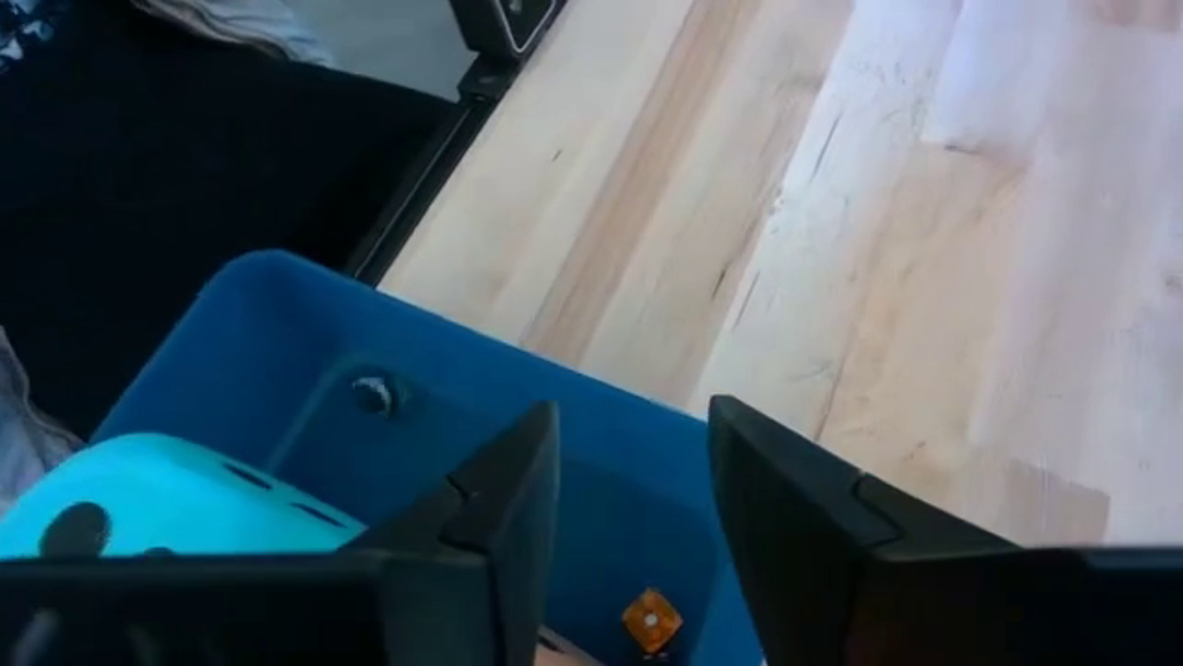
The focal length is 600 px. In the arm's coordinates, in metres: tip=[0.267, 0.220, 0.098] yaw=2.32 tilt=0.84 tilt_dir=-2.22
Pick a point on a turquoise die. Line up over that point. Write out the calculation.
Turquoise die: pixel (130, 509)
Where the gripper would land: (679, 524)
Error right in the picture ≈ -0.124 m
Error up in the picture ≈ -0.007 m, after correcting for the viewing angle (in raw pixels, the point is above the landing spot)
Picture right, in the arm's axes = (cos(yaw), sin(yaw)) = (cos(2.32), sin(2.32)) = (-0.681, 0.732)
Picture up, in the arm's axes = (-sin(yaw), cos(yaw)) = (-0.732, -0.681)
Move = error right × picture right + error up × picture up = -0.124 × (-0.681, 0.732) + (-0.007) × (-0.732, -0.681) = (0.090, -0.086) m
Target = tip + move = (0.267, 0.220) + (0.090, -0.086) = (0.357, 0.134) m
Length of the move = √(0.090² + (-0.086)²) = 0.124 m
Lined up already (within 0.02 m)? 0.124 ≥ 0.02, so no
